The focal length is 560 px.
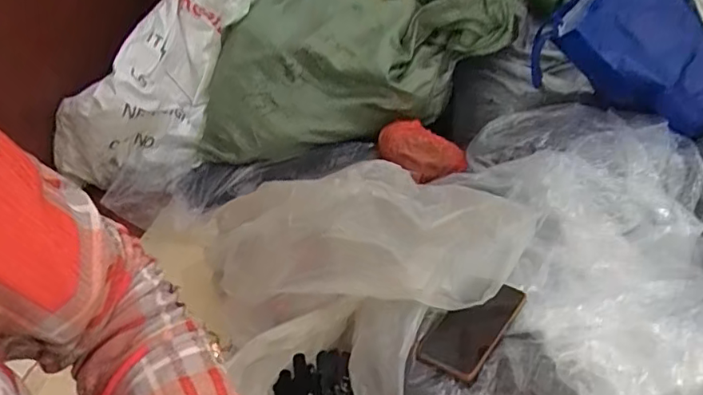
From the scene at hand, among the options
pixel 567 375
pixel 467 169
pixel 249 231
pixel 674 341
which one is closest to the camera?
pixel 674 341

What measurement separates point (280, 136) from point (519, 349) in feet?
2.51

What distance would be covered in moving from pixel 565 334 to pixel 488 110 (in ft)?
2.69

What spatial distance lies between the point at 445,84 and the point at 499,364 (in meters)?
0.88

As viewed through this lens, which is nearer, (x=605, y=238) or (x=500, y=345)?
(x=500, y=345)

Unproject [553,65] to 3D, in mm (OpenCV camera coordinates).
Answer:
(505, -330, 1393)

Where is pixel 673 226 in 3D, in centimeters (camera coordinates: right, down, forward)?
(51.9, 4.6, 89.6)

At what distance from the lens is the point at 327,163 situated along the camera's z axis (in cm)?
124.5

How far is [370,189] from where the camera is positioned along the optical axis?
0.81 m

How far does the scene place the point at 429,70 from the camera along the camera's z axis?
133.0 cm

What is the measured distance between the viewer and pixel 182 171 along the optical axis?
1.26 metres

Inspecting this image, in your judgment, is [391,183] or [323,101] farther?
[323,101]

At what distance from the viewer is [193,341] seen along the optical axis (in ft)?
0.99

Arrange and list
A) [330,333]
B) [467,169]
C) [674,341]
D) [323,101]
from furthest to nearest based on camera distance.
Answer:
[323,101]
[467,169]
[330,333]
[674,341]

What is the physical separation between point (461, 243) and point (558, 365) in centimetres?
20.3

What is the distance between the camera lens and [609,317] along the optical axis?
2.230 feet

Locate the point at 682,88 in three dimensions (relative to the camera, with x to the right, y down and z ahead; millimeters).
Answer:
(661, -219, 1112)

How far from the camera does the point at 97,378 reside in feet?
0.99

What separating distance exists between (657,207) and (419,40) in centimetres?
66.8

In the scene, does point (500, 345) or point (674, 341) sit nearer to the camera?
point (674, 341)

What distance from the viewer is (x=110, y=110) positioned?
1.19 meters

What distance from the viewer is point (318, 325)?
31.92 inches

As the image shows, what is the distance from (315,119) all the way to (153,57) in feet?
1.23
